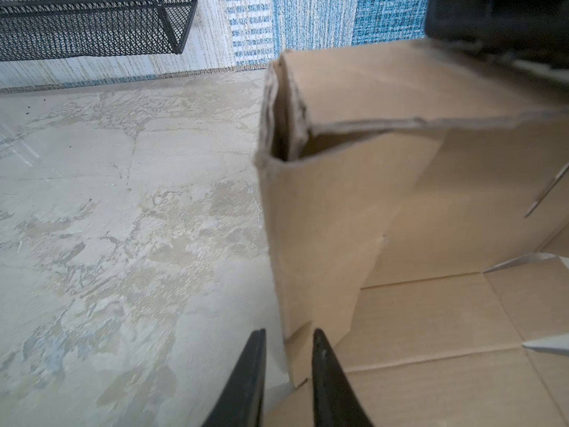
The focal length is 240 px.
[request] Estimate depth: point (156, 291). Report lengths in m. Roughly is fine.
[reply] ~0.19 metres
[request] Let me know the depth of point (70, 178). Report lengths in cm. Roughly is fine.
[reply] ~26 centimetres
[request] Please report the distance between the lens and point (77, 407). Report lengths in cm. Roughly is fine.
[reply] ~15 centimetres
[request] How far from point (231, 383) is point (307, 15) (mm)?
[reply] ~442 millimetres
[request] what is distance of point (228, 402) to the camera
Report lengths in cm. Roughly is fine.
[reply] ~6 centimetres
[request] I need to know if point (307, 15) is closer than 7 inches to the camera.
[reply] No
